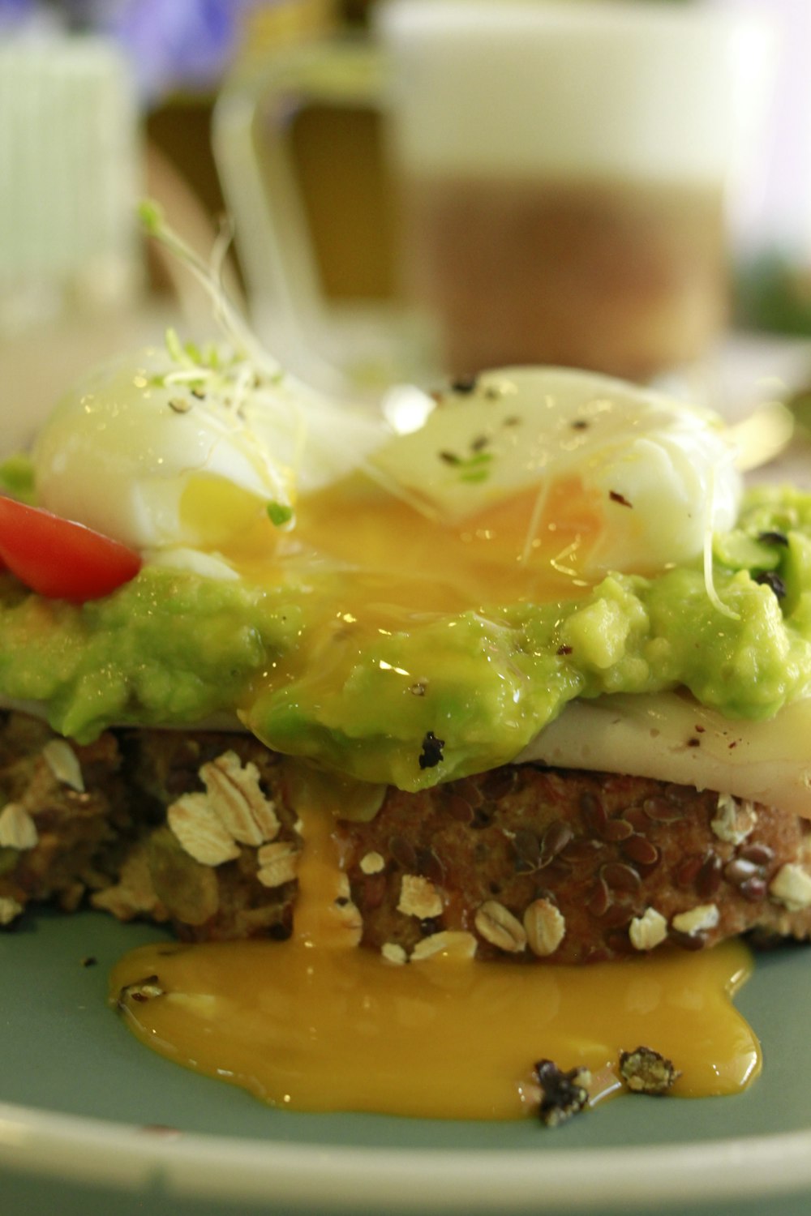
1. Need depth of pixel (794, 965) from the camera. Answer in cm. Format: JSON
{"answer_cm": 23.4}
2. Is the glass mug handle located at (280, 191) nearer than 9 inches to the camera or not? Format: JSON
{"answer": false}
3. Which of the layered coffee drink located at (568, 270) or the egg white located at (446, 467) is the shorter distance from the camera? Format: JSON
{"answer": "egg white"}
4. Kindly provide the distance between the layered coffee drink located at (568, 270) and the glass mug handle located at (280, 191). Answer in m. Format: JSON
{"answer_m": 0.081}
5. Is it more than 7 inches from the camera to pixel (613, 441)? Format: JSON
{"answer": true}
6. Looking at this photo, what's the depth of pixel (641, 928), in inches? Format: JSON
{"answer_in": 9.1}
